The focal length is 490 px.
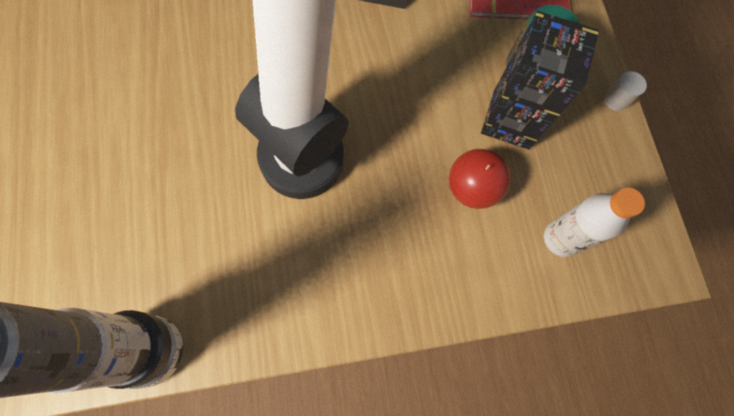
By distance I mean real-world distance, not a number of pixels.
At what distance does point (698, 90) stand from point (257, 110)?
70.23 inches

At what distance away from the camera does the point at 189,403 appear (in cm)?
137.7

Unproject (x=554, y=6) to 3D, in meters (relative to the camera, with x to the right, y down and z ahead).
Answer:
(0.252, -0.271, 0.654)

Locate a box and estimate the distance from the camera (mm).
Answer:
(540, 80), 550 mm

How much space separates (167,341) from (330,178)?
0.906 feet

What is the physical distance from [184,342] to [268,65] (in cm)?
37.0

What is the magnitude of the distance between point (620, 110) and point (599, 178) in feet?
0.385

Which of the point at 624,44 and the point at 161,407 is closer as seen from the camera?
the point at 161,407

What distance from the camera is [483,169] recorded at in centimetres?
61.0

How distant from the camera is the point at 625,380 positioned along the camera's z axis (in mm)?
1432

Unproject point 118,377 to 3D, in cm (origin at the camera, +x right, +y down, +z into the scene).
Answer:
(-24.8, 16.9, 48.5)

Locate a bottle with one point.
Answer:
[593,222]

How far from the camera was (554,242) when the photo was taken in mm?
637

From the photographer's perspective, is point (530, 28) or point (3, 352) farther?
point (530, 28)

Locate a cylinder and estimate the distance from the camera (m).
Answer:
[625,91], 0.681 m

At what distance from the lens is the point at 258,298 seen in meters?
0.628

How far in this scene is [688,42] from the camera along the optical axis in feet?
5.836

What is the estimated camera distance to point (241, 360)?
0.606m

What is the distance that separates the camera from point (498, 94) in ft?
2.153

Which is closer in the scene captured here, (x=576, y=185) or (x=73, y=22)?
(x=576, y=185)
